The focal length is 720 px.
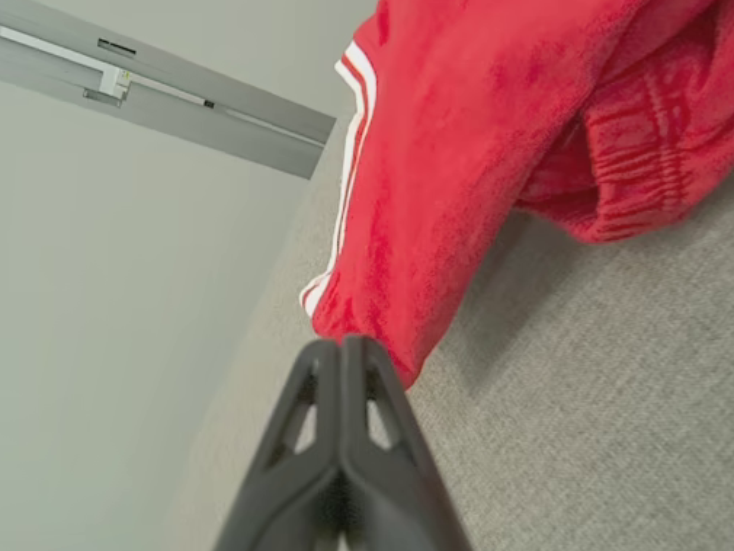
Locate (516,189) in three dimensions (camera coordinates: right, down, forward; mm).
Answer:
(33, -19, 164)

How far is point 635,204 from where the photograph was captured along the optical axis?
0.15 m

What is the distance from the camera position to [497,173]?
16.1 cm

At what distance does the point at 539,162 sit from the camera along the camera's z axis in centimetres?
16.3

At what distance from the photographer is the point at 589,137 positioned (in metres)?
0.15

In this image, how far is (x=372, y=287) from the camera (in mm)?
197

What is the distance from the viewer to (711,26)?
0.460 ft

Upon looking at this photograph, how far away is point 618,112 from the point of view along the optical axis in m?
0.15

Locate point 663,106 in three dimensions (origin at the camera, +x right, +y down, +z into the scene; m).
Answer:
(0.058, -0.033, 0.145)

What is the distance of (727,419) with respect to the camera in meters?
0.14

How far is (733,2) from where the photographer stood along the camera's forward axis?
13.4 cm
